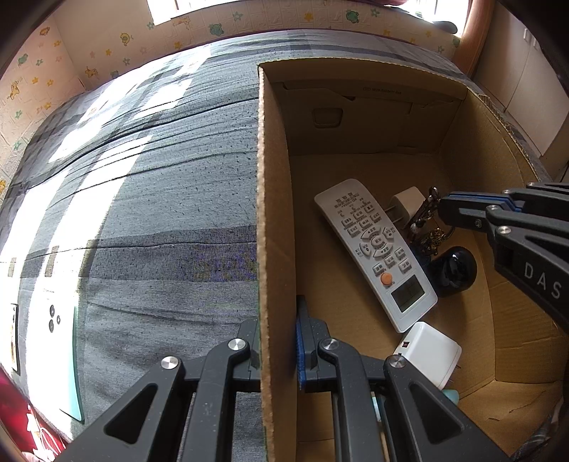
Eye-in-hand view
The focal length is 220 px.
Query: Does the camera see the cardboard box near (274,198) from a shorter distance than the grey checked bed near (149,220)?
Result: yes
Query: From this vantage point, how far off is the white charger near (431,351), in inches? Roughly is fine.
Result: 5 inches
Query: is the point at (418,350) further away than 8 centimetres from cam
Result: yes
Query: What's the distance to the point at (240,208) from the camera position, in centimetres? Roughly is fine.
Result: 21 centimetres
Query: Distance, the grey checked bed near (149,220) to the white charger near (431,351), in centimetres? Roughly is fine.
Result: 30 centimetres
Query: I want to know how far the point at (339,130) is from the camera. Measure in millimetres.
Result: 197 millimetres
